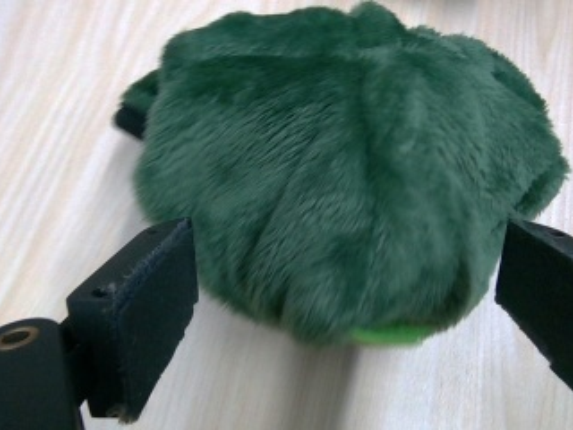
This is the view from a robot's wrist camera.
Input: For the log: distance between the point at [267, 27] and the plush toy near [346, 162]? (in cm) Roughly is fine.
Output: 6
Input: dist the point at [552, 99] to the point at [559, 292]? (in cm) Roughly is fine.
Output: 17
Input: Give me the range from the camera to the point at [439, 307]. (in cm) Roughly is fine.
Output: 11
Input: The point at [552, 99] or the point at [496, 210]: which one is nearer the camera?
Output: point at [496, 210]
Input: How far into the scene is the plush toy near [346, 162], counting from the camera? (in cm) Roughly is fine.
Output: 11
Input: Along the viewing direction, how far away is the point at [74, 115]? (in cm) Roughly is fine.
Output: 20
